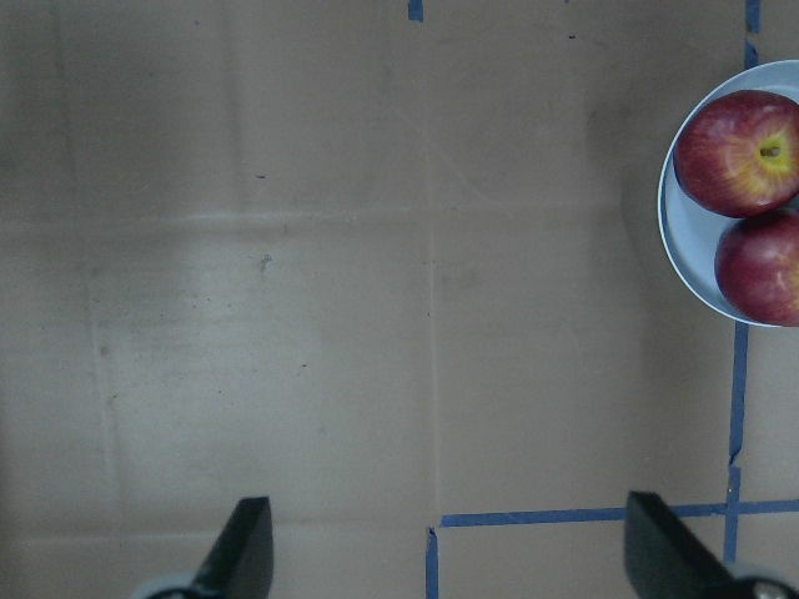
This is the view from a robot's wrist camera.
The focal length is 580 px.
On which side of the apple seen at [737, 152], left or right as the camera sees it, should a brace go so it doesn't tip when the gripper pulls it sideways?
left
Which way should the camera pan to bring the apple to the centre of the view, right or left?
right
